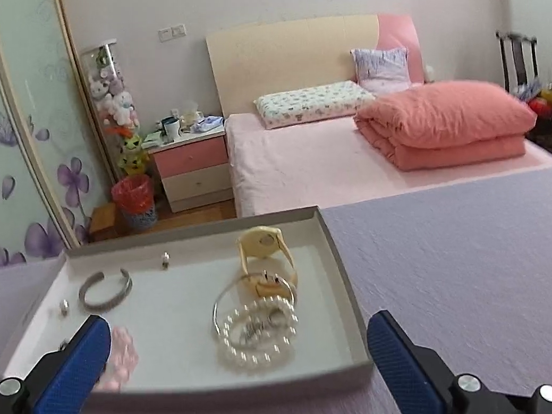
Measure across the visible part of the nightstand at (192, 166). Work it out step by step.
Physical size ~ 46.7 cm
Edges: (185, 133), (201, 205)
Size in the image = sqrt((201 - 185)**2 + (205 - 133)**2) = 74 px
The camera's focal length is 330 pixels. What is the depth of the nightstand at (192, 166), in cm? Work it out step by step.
Distance = focal length * physical size / size in the image = 330 * 46.7 / 74 = 208.3 cm
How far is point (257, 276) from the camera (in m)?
0.290
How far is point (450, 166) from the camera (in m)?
1.032
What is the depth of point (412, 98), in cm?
108.2
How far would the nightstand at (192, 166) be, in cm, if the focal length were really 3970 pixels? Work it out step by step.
Distance = focal length * physical size / size in the image = 3970 * 46.7 / 74 = 2505.4 cm
